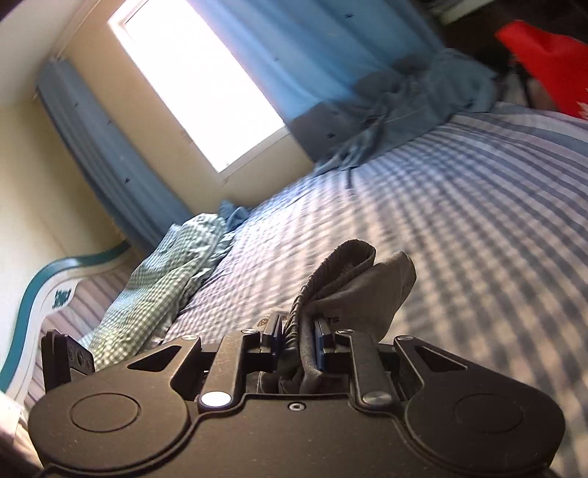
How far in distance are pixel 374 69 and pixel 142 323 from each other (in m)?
1.455

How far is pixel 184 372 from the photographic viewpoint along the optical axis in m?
0.071

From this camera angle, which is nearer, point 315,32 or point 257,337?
point 257,337

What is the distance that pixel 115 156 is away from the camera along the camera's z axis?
1.327 m

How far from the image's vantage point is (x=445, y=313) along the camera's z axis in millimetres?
277

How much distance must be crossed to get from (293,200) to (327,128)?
0.483m

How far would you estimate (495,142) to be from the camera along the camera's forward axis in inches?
18.45

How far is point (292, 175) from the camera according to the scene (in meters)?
1.427

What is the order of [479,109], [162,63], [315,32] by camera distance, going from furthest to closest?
[162,63]
[315,32]
[479,109]

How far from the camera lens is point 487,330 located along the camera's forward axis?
0.222 meters

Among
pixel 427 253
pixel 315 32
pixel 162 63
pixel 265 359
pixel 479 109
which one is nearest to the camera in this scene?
pixel 265 359

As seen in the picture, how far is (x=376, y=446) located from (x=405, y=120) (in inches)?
45.24

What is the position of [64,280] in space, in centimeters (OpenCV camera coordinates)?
(-131.1, 15.4, 113.3)

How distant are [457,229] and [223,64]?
1433mm

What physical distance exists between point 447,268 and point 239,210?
121.1 centimetres

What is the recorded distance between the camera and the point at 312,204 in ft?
3.039

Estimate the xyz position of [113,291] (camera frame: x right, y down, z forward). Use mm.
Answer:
(-1104, 225, 1375)

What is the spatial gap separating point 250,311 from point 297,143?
102.2cm

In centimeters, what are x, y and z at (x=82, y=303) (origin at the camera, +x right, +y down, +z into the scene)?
(-117.7, 27.5, 115.3)

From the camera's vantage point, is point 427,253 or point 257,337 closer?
point 257,337

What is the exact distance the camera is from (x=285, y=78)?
119.3 cm

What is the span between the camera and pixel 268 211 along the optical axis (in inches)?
49.41

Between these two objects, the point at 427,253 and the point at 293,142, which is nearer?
the point at 427,253
